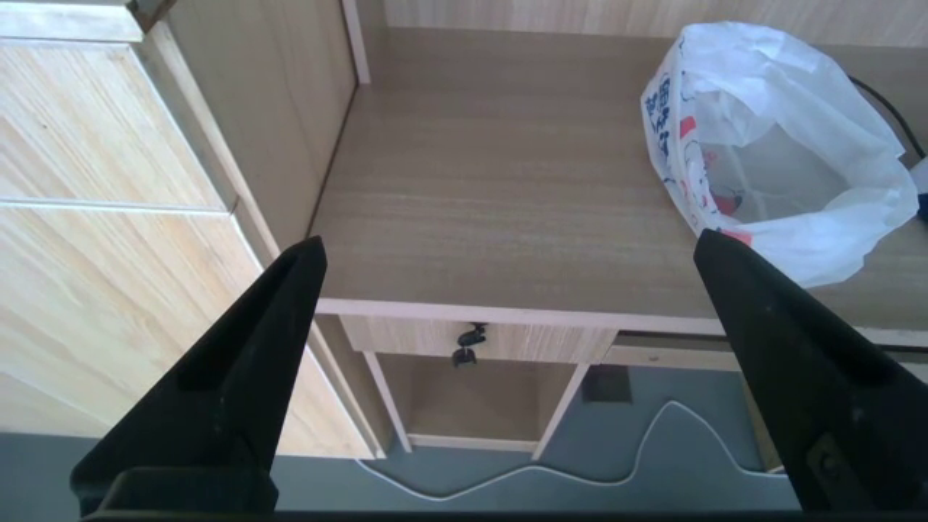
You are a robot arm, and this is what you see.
1. Would the bag at <775, 150> make it through a 60 cm-wide passage? Format: JSON
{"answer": true}
2. Tell me the distance from the camera to the bag at <775, 150>. Measure in cm. Format: JSON
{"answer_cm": 56.3}
